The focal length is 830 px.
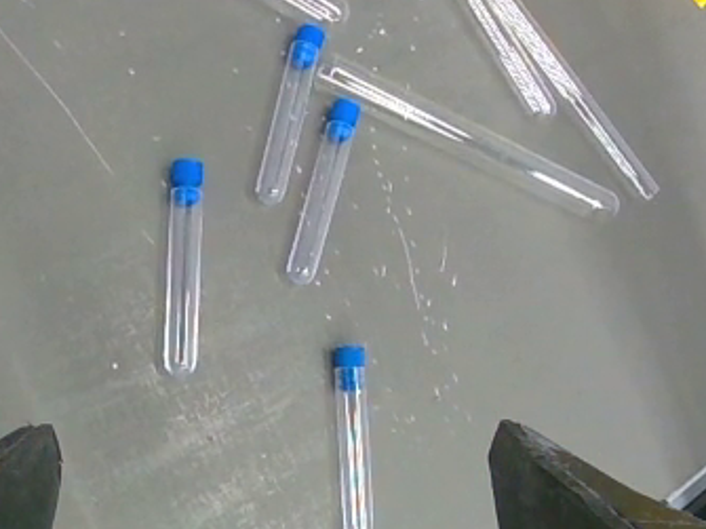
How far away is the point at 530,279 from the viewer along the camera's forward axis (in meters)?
0.43

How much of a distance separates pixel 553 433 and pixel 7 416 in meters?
0.26

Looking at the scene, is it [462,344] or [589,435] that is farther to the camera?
[589,435]

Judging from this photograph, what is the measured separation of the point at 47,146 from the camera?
1.038 feet

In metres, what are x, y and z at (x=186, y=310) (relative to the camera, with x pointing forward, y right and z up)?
(0.332, -0.068, -0.019)

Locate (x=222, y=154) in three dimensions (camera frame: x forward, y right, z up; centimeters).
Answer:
(35.5, -5.6, 4.7)

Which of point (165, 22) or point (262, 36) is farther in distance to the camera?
point (262, 36)

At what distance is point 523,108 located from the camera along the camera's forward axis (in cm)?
44.8

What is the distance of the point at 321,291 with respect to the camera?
36.6 centimetres

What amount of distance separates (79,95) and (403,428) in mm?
200

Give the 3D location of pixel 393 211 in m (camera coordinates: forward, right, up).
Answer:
(0.394, 0.018, 0.024)

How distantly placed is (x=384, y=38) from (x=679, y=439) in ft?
0.88

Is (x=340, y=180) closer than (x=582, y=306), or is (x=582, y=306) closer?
(x=340, y=180)

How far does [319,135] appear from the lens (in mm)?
381

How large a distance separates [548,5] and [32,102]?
0.29m

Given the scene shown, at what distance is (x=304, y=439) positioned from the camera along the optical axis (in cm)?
34.8

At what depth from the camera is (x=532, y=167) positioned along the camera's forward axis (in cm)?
44.4

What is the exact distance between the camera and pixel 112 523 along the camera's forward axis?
30.0 cm

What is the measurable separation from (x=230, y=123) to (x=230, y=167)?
20 millimetres

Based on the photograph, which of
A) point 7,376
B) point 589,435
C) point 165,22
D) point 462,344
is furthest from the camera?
point 589,435

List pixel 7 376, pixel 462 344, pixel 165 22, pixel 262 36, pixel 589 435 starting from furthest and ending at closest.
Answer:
pixel 589 435 > pixel 462 344 > pixel 262 36 > pixel 165 22 > pixel 7 376

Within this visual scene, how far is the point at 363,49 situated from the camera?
15.87 inches

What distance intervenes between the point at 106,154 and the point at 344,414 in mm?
149
